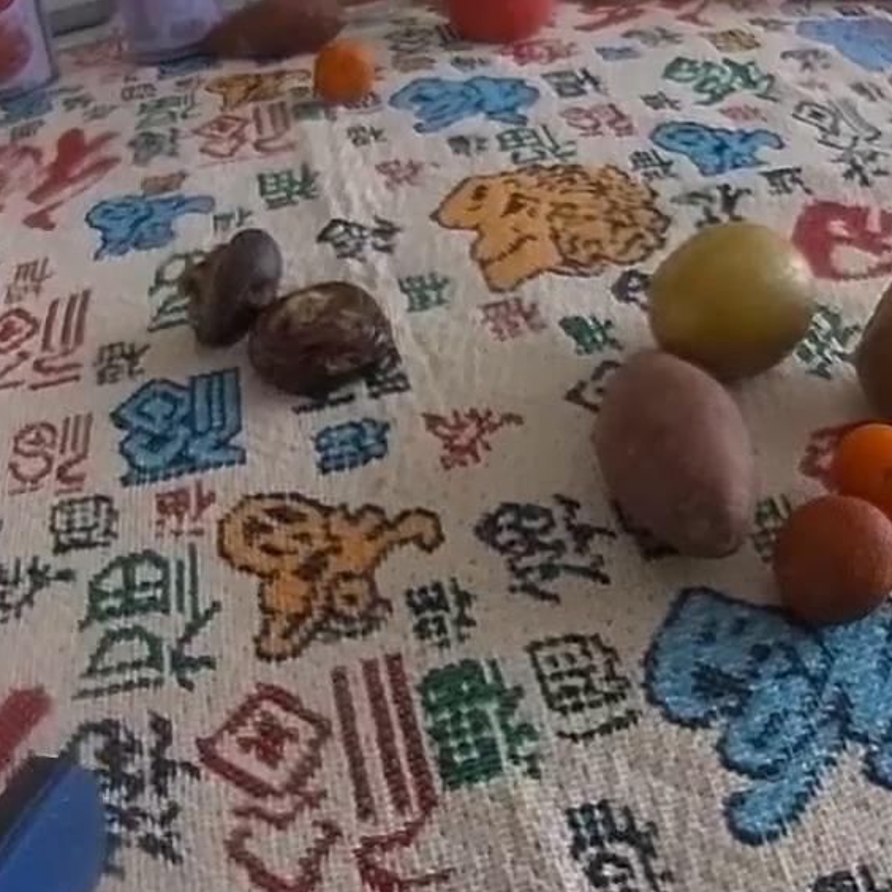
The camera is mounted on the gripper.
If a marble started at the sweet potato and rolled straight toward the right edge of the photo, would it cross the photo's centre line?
no
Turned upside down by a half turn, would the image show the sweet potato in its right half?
no
